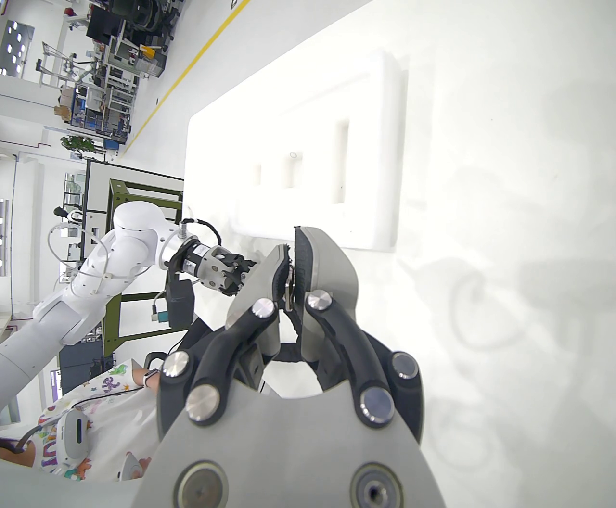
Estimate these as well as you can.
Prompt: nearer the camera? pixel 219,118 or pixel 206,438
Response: Pixel 206,438.

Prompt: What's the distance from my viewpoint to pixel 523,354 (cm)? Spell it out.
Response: Eighteen centimetres.

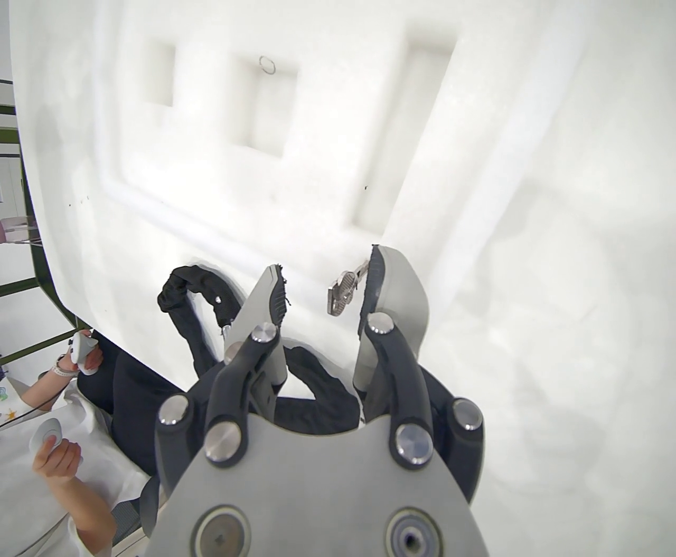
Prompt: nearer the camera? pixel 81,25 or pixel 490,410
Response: Pixel 490,410.

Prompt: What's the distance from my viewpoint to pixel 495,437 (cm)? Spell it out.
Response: Nineteen centimetres.

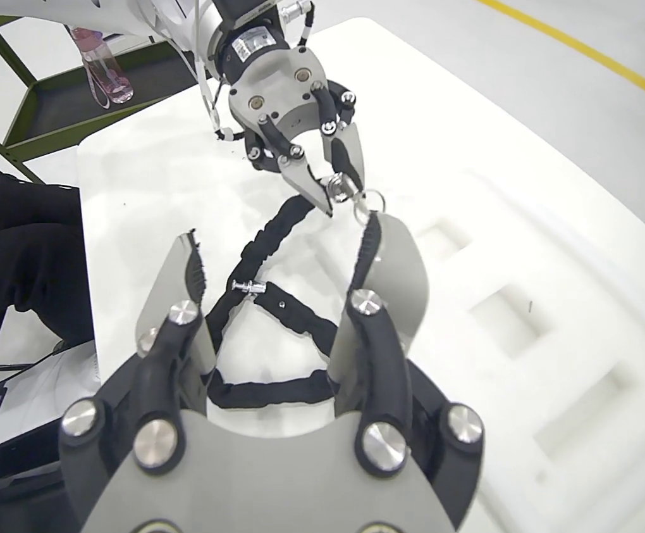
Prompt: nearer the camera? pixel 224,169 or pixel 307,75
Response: Pixel 307,75.

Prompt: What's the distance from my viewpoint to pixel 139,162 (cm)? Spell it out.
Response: Forty-two centimetres.

